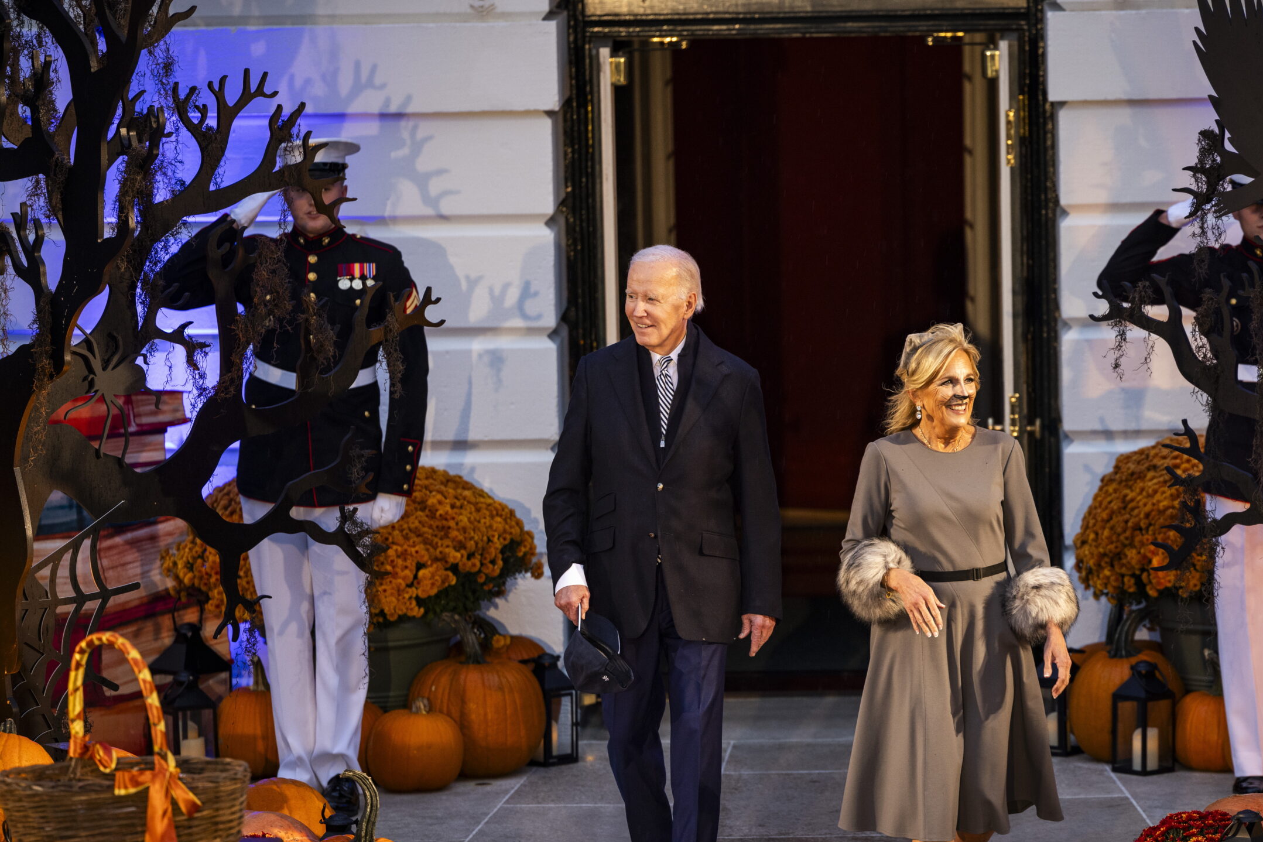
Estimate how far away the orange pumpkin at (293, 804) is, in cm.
1049.2
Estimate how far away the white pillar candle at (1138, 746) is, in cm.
1335.2
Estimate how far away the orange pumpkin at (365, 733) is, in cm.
1361.7
